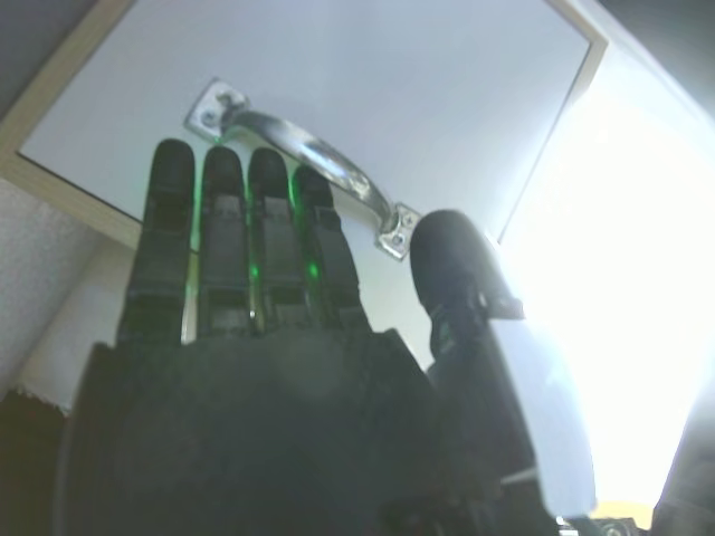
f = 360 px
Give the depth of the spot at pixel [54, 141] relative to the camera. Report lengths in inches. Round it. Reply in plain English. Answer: Roughly 6 in from the viewpoint.
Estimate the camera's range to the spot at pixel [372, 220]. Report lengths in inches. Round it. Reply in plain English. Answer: The spot at pixel [372, 220] sits about 8 in away.
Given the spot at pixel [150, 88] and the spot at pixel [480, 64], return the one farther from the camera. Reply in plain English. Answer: The more distant is the spot at pixel [480, 64].
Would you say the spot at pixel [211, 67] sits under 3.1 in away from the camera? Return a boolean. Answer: False
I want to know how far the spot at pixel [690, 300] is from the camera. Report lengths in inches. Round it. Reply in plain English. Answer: Roughly 21 in from the viewpoint.
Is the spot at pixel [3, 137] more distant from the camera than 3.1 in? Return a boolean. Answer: True
